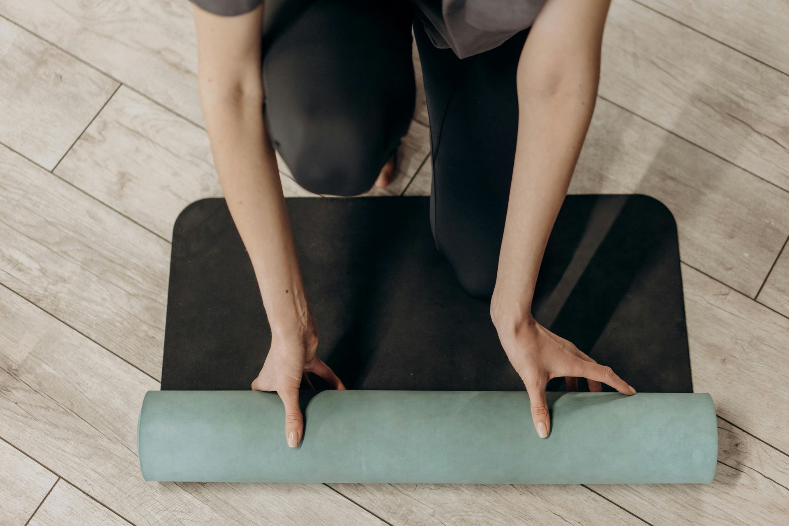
### Please compute the straight-line distance between the black yoga mat at (422, 298) and the rolled green yoga mat at (429, 438).
A. 12 cm
B. 22 cm
C. 41 cm
D. 75 cm
B. 22 cm

### Let me know the depth of the black yoga mat at (422, 298).
A. 117 cm
B. 203 cm
A. 117 cm

### I want to know how far the rolled green yoga mat at (429, 438) is from the camera.
A. 157 cm
B. 100 cm
C. 64 cm
B. 100 cm

### Tell me if the spot at pixel (233, 319) is beyond 52 cm from the camera.
A. Yes
B. No
A. Yes

### How far away does the spot at pixel (216, 296) sit from the point where this was shot?
A. 118 cm
B. 29 cm
C. 238 cm
D. 58 cm
A. 118 cm

### Estimate, in the real 3D scene, the distance from the spot at pixel (216, 296) to the spot at pixel (347, 379).
A. 90 cm
B. 21 cm
C. 43 cm
B. 21 cm

